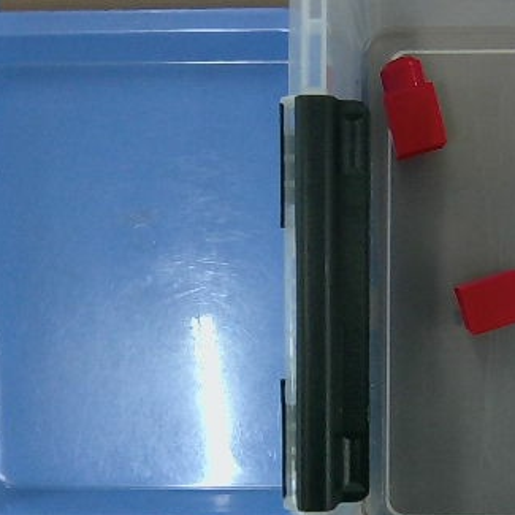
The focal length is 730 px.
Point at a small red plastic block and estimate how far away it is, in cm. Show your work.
Position in the image: (411, 94)
Endpoints: (399, 57), (423, 152)
Size in the image = √((423 - 399)² + (152 - 57)²) = 98 px
Actual size ≈ 6.0 cm
Distance = focal length × actual size / size in the image = 730 × 6.0 / 98 = 44.7 cm
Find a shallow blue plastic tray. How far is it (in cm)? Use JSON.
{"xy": [100, 146], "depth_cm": 48.1}
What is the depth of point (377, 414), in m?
0.49
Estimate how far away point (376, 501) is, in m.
0.49
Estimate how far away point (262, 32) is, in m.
0.45
